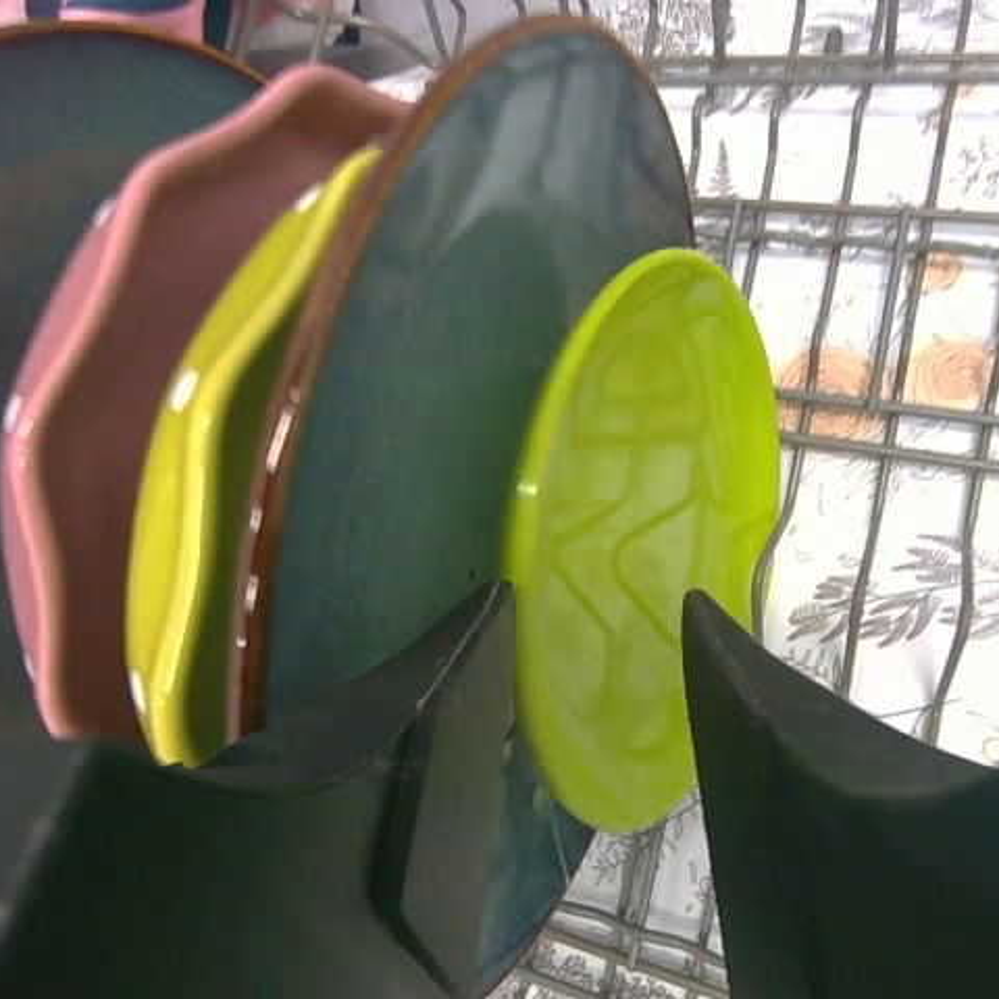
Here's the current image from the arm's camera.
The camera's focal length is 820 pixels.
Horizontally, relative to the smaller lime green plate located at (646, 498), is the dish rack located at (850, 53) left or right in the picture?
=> Right.
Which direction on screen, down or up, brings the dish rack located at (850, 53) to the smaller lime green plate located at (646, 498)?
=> Down.
